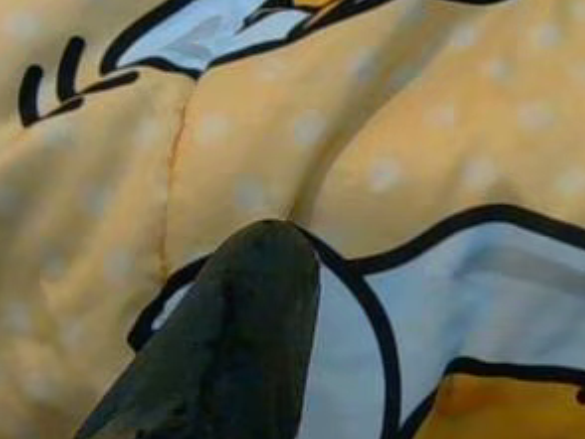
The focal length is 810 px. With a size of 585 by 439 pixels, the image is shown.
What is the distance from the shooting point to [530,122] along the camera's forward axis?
24.6 centimetres

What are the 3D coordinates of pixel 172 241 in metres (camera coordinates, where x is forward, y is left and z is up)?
(0.261, 0.037, -0.007)

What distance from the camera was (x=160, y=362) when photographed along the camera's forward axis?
0.240ft

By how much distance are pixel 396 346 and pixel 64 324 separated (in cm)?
10.9

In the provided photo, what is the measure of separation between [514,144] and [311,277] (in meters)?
0.16

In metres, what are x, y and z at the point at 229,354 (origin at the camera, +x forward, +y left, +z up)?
(0.074, 0.005, -0.012)

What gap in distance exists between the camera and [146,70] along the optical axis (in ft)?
0.91

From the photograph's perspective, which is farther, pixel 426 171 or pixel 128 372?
pixel 426 171

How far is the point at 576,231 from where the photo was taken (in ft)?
0.77

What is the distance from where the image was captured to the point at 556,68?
25.7 centimetres

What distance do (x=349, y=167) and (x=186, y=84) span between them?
0.205ft

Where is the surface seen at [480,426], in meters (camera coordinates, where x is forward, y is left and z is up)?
(0.269, -0.064, -0.070)

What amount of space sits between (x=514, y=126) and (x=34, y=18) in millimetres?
167

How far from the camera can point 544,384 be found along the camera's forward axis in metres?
0.25

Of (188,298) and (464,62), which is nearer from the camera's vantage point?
(188,298)

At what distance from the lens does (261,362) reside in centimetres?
7.7

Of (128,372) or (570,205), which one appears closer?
(128,372)

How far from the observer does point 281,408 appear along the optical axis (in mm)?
79

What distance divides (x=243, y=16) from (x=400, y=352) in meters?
0.14

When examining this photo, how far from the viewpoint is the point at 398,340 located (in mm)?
260

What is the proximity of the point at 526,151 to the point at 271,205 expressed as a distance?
0.264ft
